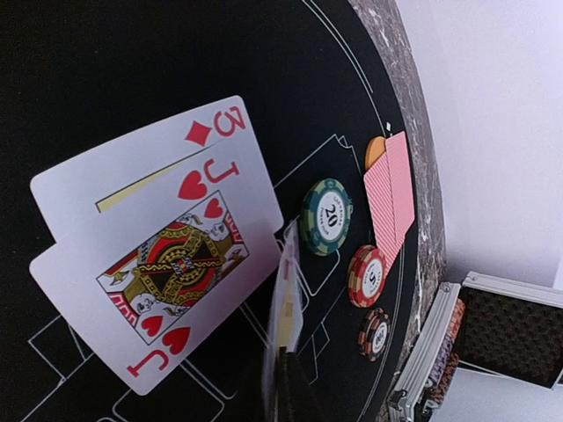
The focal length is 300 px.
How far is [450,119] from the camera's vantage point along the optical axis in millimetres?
341

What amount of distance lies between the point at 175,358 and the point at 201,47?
0.396 feet

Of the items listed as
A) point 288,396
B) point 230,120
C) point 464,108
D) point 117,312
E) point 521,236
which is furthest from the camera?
point 521,236

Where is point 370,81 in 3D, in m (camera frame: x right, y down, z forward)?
(0.075, -0.100, 0.209)

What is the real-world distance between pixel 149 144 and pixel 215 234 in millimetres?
42

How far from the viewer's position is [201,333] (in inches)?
4.32

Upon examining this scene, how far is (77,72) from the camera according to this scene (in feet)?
0.240

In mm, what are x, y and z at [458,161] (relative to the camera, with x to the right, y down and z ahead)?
(259, -70, 363)

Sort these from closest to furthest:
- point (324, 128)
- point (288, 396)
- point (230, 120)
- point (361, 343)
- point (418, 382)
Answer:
1. point (288, 396)
2. point (230, 120)
3. point (324, 128)
4. point (361, 343)
5. point (418, 382)

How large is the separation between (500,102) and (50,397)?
0.458m

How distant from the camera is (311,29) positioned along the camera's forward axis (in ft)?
0.512

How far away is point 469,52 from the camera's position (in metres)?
0.277

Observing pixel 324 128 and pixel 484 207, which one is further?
pixel 484 207

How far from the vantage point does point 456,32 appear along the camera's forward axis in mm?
274

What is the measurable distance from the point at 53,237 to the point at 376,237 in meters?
0.190

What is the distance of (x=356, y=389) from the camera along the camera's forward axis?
0.212 m

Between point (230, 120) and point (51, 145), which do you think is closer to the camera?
point (51, 145)

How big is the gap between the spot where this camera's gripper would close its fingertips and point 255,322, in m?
0.038

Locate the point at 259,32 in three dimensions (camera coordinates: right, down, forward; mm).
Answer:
(-7, -85, 127)

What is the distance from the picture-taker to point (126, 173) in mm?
88

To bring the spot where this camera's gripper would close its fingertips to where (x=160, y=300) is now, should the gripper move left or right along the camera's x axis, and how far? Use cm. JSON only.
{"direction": "left", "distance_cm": 4.0}

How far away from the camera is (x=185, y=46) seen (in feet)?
0.328

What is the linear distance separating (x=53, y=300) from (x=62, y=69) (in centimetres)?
7.0

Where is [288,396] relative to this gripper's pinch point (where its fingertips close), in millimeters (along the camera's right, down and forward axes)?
(4, -6, -28)

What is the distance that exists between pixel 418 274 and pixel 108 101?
0.332 metres

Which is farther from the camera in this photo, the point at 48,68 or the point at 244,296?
the point at 244,296

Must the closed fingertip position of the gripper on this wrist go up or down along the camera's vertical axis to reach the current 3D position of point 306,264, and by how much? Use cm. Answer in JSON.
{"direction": "up", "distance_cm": 2.4}
